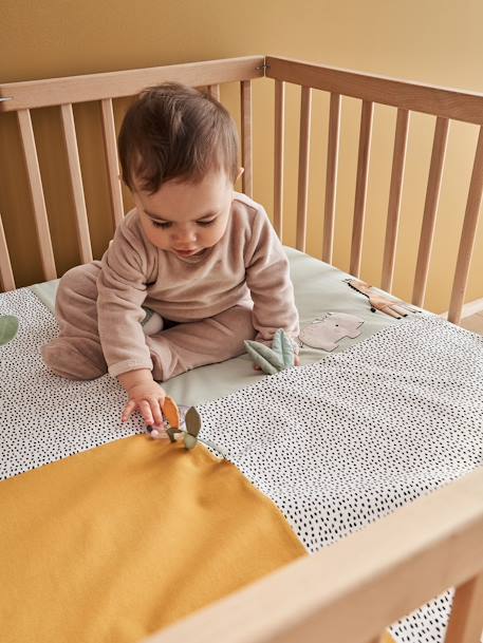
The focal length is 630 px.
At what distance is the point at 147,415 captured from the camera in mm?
932

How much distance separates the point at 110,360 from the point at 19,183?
0.66 m

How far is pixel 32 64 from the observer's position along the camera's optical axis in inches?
53.4

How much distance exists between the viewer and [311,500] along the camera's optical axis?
2.55 feet

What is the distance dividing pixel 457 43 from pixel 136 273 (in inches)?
59.3

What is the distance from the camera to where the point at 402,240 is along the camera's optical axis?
221cm

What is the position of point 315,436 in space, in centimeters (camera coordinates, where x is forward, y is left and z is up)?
(90, -11, -17)

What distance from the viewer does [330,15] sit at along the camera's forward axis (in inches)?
67.0

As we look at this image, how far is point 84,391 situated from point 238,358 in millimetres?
279

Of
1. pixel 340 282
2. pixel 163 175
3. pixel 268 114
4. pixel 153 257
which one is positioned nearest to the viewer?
pixel 163 175

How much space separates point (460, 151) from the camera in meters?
2.16

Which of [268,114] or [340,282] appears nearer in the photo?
[340,282]

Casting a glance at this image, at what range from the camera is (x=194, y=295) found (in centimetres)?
110

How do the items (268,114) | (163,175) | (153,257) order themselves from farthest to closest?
(268,114) > (153,257) > (163,175)

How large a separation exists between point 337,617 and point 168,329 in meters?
0.88

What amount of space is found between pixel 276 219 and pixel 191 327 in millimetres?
642

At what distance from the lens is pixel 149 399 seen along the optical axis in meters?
0.95

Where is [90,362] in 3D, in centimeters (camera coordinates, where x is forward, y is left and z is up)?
(107, 26, -7)

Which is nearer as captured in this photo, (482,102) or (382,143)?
(482,102)

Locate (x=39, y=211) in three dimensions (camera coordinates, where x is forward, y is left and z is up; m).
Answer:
(1.38, 0.44, 0.24)

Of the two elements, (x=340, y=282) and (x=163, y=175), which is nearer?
(x=163, y=175)

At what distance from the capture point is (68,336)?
3.61 feet

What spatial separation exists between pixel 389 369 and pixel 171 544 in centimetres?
51
